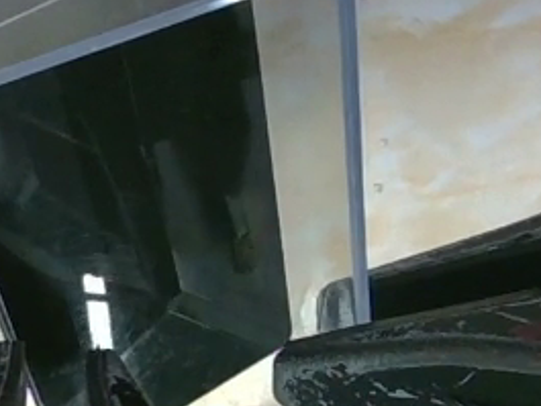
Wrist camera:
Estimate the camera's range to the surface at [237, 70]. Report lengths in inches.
5.6 in or so.
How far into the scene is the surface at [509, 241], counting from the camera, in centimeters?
Around 13.7 cm.
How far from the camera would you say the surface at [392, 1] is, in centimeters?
It's 18.9 cm away.
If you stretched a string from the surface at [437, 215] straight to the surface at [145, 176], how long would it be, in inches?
Straight line: 4.0 in.
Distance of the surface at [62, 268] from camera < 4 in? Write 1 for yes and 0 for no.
0
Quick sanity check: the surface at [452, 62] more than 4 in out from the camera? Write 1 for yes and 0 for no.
1
